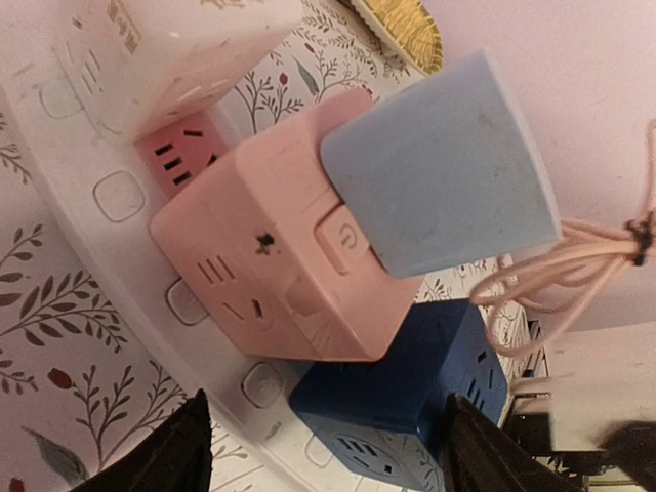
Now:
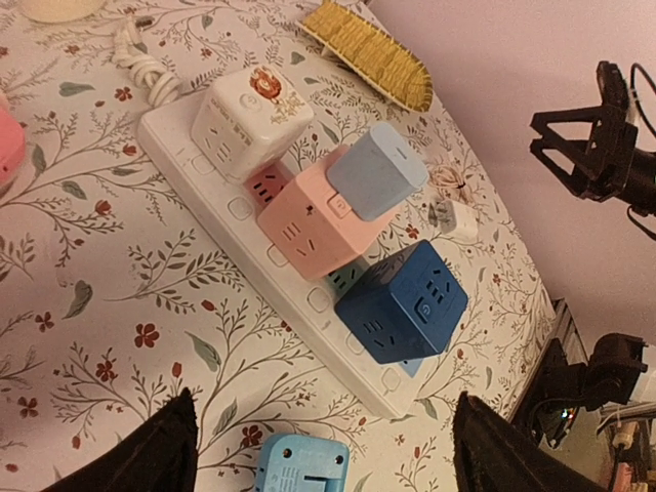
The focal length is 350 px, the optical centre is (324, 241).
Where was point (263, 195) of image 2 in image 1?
[173, 170]
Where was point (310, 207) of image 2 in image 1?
[266, 238]
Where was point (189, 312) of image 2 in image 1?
[26, 390]
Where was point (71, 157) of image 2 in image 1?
out of view
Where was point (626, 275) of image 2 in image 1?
[610, 307]
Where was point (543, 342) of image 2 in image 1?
[518, 376]
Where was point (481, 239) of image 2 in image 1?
hidden
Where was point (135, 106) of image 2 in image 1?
out of view
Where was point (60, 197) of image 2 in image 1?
out of view
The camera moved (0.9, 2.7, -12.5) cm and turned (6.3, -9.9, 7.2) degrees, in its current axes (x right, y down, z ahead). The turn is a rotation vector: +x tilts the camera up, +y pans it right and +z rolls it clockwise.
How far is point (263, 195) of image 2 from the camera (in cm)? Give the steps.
Same point in image 1: (173, 170)
Lens distortion: too large to triangulate
Depth by eye ~ 24.9 cm
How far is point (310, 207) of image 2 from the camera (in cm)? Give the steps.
Same point in image 1: (266, 238)
Lens distortion: small
Without the rotation = (266, 238) rotated by (-6.3, 9.9, -7.2) degrees = (329, 280)
Shift in y = 280 - 207 = 73 px
Pixels from centre = 280 - 241 = 39 px
Depth = (focal length * move down - pixels from centre * move ahead) / shift = (350 * 2.7 - 39 * (-12.5)) / 73 = (945 - (-487.5)) / 73 = 1432.5 / 73 = 19.6 cm
